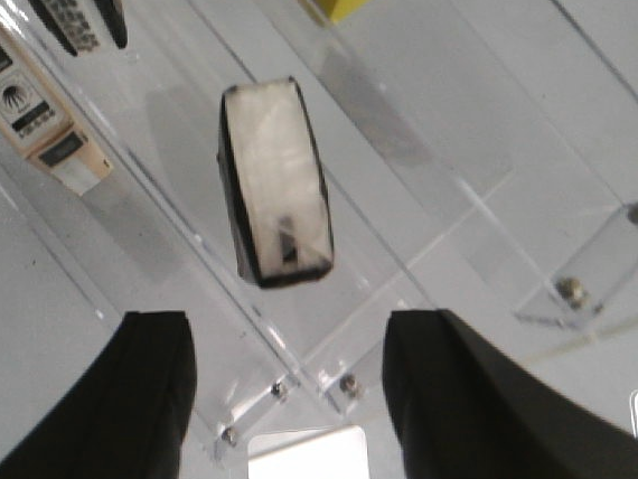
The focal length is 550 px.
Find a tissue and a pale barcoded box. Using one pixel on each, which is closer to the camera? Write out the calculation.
Tissue: at (274, 185), depth ~ 15.1 cm
Pale barcoded box: at (17, 88), depth ~ 20.8 cm
Depths: 15.1 < 20.8
Answer: tissue
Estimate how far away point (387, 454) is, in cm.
29.3
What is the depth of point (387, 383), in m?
0.115
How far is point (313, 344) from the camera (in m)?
0.296
